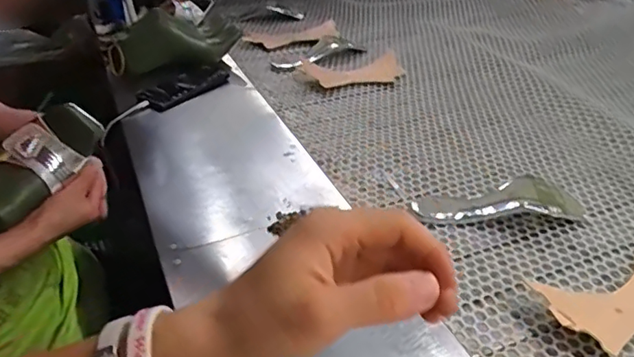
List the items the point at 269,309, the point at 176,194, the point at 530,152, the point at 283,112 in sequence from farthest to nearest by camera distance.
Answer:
the point at 283,112 > the point at 530,152 > the point at 176,194 > the point at 269,309

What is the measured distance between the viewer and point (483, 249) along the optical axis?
681 mm

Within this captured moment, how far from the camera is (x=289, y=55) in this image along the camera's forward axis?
4.106 ft

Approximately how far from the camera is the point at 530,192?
0.716 metres

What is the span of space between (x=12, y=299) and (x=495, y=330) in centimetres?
59.0

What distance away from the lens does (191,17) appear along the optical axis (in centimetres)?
127.8

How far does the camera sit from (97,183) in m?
0.754

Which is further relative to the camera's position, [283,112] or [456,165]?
[283,112]

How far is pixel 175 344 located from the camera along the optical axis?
10.89 inches

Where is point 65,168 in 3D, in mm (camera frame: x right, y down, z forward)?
(-328, -13, 709)

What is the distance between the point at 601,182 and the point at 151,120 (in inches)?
28.30

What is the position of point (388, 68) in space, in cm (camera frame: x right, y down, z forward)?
(15.1, -23.0, 114.6)

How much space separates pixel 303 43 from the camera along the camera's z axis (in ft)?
4.316

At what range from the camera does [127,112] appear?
971 mm

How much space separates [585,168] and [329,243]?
68.4 cm

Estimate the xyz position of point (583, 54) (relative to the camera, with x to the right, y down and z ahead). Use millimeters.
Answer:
(610, -283, 1245)

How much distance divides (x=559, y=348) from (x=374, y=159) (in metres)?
0.393

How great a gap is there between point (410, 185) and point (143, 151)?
0.418 metres

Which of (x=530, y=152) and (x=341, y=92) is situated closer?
(x=530, y=152)

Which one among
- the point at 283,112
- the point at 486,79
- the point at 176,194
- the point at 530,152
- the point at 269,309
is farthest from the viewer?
the point at 486,79

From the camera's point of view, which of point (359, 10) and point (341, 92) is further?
point (359, 10)

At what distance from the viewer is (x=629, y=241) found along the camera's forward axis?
686mm

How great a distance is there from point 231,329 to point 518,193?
54.0 cm
